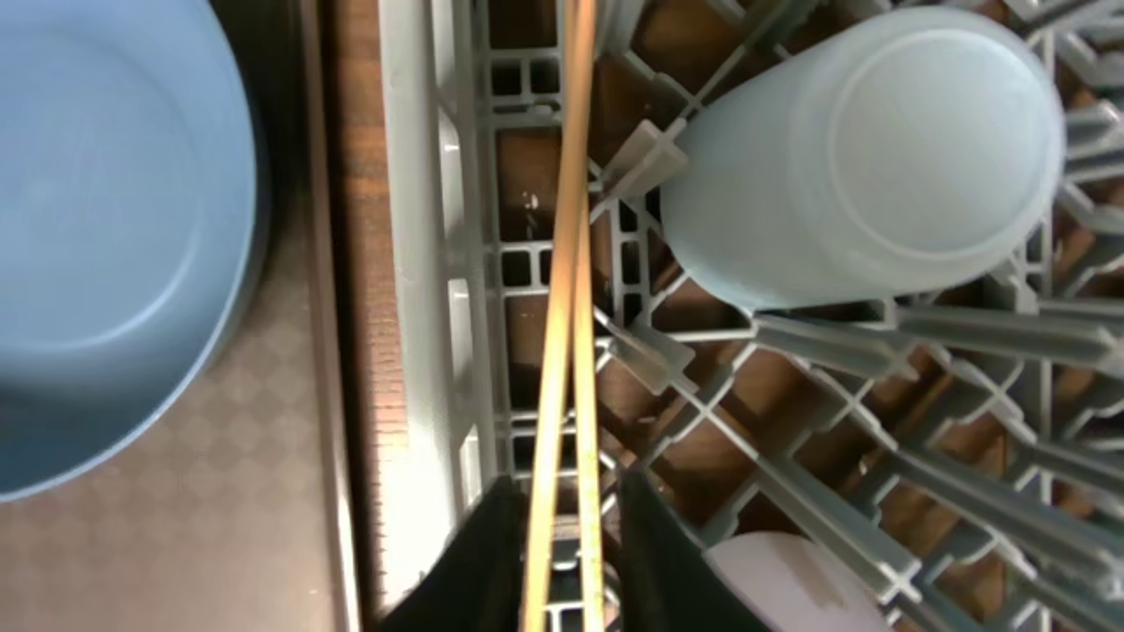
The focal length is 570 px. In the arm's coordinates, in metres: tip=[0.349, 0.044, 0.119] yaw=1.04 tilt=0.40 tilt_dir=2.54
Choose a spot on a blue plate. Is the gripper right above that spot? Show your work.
Blue plate: at (130, 218)
Spot straight below the gripper: (547, 396)
Error right in the image: about -0.156 m
Error up in the image: about 0.066 m
Image right, in the arm's axes = (cos(yaw), sin(yaw)) = (cos(1.04), sin(1.04)) = (0.506, 0.862)
Image up, in the arm's axes = (-sin(yaw), cos(yaw)) = (-0.862, 0.506)
Move = error right * image right + error up * image up = -0.156 * (0.506, 0.862) + 0.066 * (-0.862, 0.506) = (-0.136, -0.101) m
New position = tip + move = (0.349, 0.044) + (-0.136, -0.101) = (0.213, -0.057) m
Distance to move = sqrt((-0.136)^2 + (-0.101)^2) = 0.169 m
Lined up (within 0.02 m)? 0.169 >= 0.02, so no
